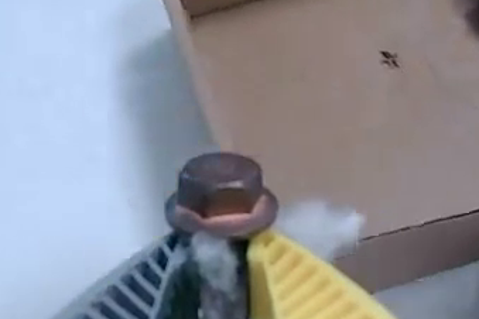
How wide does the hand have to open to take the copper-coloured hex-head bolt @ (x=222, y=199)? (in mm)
19 mm.
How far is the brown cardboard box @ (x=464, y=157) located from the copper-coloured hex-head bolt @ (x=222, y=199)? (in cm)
15.0 cm.
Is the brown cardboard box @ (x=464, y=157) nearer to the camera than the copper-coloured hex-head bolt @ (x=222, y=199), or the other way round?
The copper-coloured hex-head bolt.
